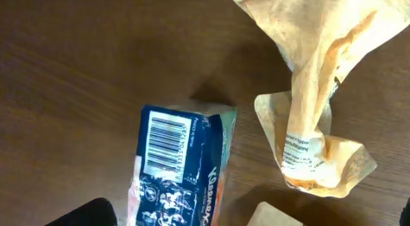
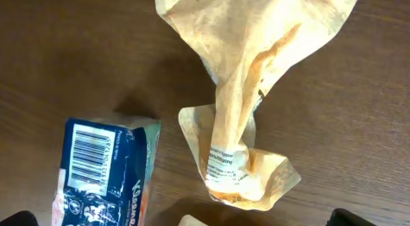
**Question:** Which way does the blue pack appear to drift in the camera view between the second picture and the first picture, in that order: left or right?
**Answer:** Right

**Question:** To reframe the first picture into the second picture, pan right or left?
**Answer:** Right

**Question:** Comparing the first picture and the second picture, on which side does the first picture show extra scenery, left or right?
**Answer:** Left

